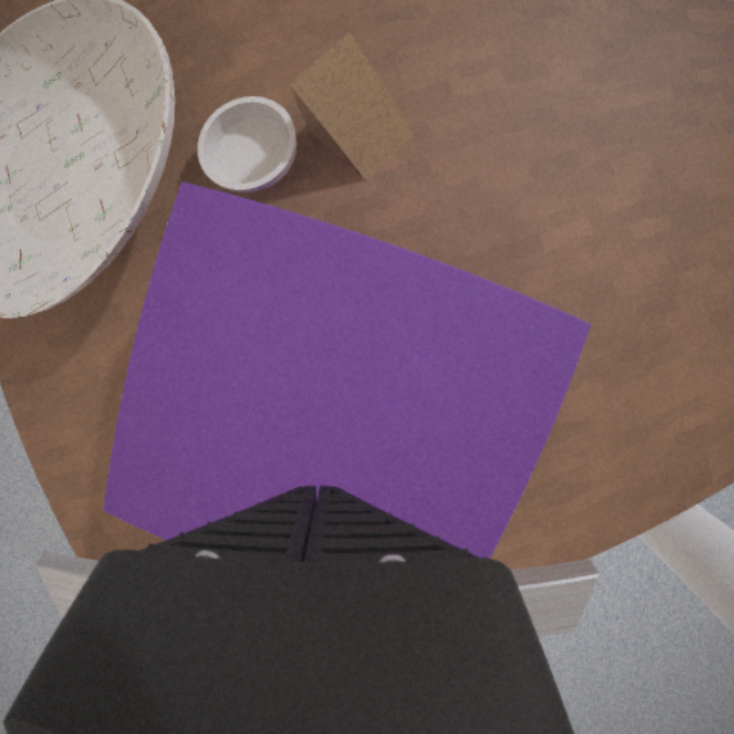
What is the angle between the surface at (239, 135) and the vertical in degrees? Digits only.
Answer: 90
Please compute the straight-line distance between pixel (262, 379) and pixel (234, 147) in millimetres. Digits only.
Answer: 160
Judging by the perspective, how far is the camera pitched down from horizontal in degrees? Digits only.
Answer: 81
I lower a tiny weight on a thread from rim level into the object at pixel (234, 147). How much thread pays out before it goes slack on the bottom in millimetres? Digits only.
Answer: 17
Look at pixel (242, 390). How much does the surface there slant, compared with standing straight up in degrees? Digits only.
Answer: 90
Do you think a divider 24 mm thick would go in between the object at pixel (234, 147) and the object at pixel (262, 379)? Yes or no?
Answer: No.
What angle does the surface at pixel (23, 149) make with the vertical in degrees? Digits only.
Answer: 90
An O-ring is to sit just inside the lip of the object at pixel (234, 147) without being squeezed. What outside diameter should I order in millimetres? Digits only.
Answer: 51
